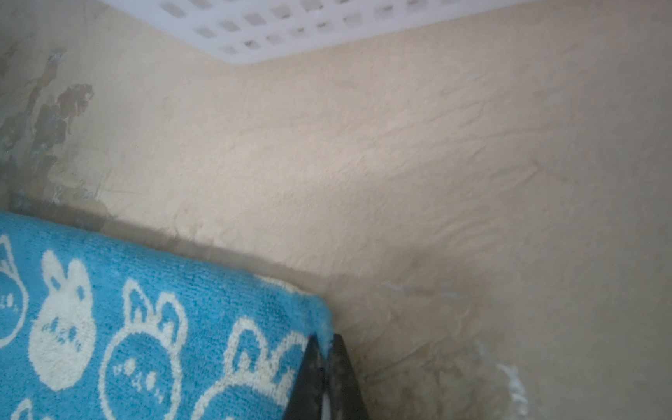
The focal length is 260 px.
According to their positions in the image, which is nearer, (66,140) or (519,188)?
(519,188)

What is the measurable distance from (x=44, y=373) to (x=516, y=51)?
264 mm

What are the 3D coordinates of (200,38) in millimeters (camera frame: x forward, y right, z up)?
(97, -52, 62)

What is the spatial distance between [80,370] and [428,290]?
0.570 feet

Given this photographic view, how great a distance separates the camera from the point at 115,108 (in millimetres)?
157

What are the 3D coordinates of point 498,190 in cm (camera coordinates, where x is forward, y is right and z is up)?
(9.3, 5.6, 0.6)

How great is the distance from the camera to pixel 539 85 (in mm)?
94

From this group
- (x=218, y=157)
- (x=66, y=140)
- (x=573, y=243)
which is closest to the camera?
(x=573, y=243)

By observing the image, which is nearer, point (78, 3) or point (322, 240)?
point (322, 240)

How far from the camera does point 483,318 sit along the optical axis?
89 millimetres

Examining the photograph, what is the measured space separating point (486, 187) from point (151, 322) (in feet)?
0.496

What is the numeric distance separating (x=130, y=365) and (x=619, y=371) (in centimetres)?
18.3

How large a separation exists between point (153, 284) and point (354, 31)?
0.133 m

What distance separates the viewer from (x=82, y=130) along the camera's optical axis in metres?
0.164

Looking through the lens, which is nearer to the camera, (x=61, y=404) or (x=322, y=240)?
(x=322, y=240)

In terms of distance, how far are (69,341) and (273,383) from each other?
0.402 feet

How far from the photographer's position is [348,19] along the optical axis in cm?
9.1

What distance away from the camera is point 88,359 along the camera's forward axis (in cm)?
12.9

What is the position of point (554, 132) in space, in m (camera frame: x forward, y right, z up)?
(0.090, 0.073, 0.024)

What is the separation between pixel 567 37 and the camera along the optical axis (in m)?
0.093

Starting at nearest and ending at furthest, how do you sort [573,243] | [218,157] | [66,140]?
1. [573,243]
2. [218,157]
3. [66,140]

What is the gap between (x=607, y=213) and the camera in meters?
0.084

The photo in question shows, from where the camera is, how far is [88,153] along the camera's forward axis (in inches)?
6.26
